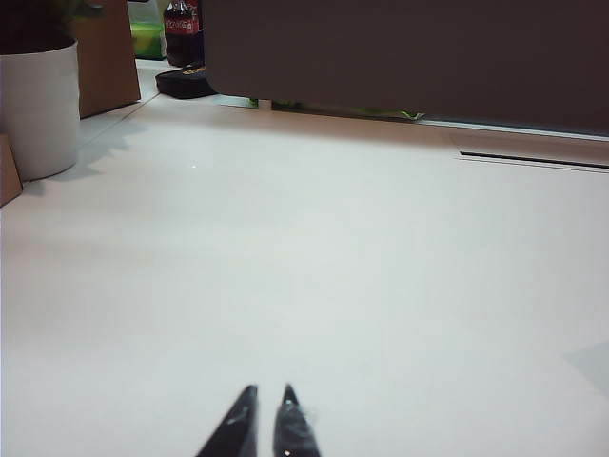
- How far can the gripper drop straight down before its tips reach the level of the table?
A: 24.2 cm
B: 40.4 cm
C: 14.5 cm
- C: 14.5 cm
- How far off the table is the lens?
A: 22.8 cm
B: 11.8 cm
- A: 22.8 cm
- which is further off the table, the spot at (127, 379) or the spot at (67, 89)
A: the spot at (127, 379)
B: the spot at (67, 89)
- B: the spot at (67, 89)
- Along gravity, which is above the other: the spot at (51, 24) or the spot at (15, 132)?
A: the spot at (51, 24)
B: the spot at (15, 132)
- A: the spot at (51, 24)
